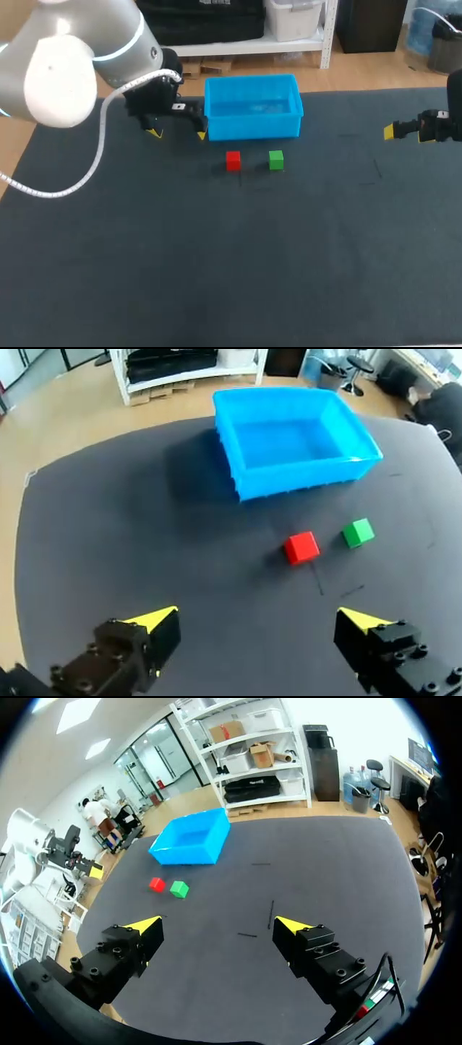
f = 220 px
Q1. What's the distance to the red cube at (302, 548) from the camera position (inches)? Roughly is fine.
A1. about 10 in

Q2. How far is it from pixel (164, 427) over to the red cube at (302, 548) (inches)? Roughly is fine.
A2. about 12 in

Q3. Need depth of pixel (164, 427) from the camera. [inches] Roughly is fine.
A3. about 14 in

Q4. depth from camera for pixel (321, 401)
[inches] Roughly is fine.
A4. about 13 in

